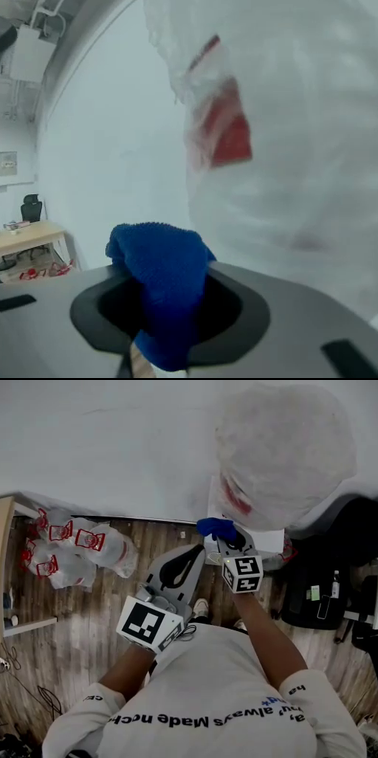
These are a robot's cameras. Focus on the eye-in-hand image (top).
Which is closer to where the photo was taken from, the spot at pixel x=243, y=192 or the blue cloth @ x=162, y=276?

the blue cloth @ x=162, y=276

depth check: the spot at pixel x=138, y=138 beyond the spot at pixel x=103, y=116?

no

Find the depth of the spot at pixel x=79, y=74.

71.3 centimetres

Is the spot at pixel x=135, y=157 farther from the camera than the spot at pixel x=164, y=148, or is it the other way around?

the spot at pixel x=135, y=157

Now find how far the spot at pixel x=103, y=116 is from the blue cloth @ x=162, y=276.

72.4 centimetres

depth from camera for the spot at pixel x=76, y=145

75.1 centimetres

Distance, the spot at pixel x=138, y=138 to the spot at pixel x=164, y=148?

12.7 centimetres

